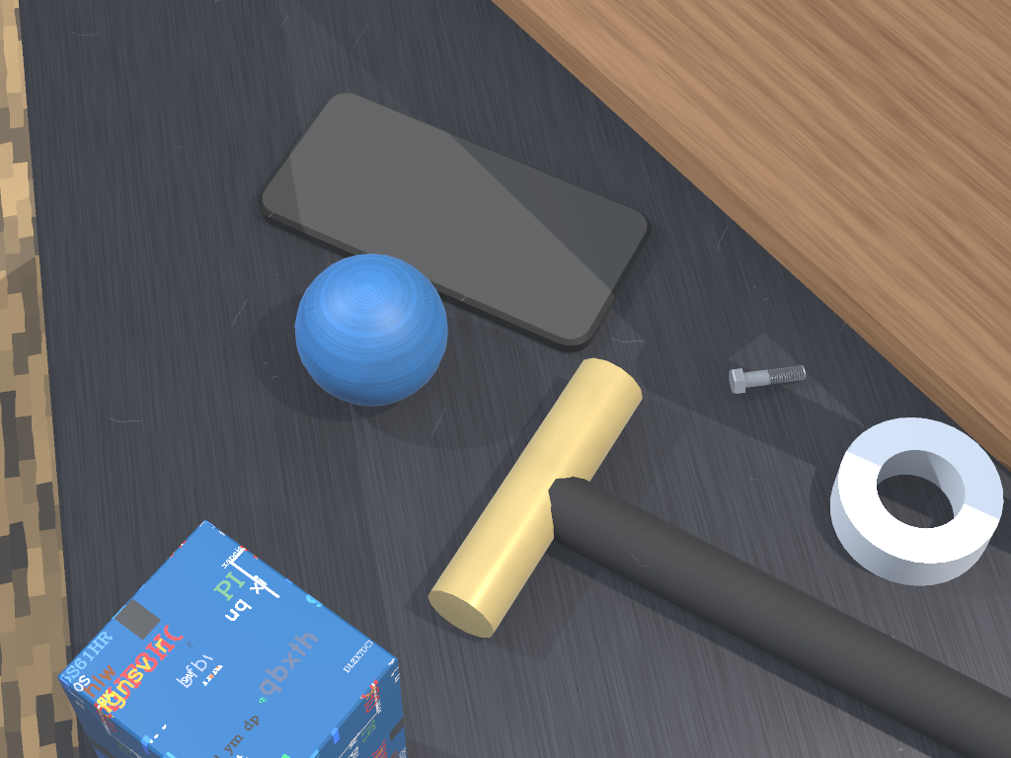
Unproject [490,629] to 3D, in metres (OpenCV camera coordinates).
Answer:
(-0.005, 0.087, 0.652)

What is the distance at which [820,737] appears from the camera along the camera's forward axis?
64.8cm

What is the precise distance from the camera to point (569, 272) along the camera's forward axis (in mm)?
737

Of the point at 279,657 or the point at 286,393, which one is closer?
the point at 279,657

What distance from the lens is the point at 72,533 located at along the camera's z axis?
684 millimetres

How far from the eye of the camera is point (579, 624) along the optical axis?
2.193 feet

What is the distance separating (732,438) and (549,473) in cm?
8.1

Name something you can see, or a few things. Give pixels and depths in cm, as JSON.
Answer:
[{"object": "phone", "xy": [458, 219], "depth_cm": 74.9}, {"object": "ball", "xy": [371, 330], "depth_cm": 66.9}]

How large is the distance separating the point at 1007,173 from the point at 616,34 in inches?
6.73

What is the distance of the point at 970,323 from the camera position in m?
0.716

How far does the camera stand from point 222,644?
52.8cm

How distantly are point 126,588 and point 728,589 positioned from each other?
0.704 feet

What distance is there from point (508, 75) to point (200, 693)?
36.3cm

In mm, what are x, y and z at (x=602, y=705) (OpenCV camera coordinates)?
(34, 114, 653)

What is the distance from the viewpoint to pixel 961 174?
2.472 ft

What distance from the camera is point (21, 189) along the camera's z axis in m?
1.651

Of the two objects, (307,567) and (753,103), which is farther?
(753,103)

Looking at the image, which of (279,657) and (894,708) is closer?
(279,657)
